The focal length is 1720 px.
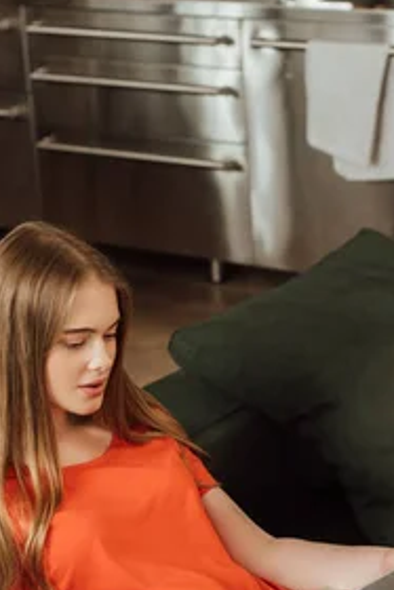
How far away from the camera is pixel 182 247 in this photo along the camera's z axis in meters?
4.86

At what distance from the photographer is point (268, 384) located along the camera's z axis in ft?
8.12

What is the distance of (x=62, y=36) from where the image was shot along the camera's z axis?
4865 mm

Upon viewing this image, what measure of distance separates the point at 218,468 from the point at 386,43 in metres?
2.05

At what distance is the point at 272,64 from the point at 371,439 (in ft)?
7.21

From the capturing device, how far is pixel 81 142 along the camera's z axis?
16.2 feet

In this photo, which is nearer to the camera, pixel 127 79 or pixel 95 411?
pixel 95 411

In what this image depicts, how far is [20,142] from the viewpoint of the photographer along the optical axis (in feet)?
16.7

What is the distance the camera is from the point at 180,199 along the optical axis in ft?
15.8

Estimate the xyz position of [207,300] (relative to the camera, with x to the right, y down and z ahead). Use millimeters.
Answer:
(30, 15, 4831)

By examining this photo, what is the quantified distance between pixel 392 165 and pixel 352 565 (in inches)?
93.5

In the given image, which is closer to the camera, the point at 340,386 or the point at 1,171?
the point at 340,386

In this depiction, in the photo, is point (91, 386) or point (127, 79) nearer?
point (91, 386)

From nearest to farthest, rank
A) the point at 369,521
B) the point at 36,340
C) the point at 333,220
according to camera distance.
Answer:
the point at 36,340 → the point at 369,521 → the point at 333,220

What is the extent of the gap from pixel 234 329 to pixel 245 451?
186mm

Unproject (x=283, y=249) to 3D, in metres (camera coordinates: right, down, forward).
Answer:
(0.23, -0.12, 4.65)

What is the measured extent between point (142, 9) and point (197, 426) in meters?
2.42

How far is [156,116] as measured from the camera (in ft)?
15.7

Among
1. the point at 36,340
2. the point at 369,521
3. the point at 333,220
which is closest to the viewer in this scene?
the point at 36,340

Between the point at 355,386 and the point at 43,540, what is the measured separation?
0.75m

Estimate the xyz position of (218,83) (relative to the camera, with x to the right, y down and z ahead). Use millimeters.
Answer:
(56, -564, 4609)

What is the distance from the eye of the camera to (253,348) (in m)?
2.51

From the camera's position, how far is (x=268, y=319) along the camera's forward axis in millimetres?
2552
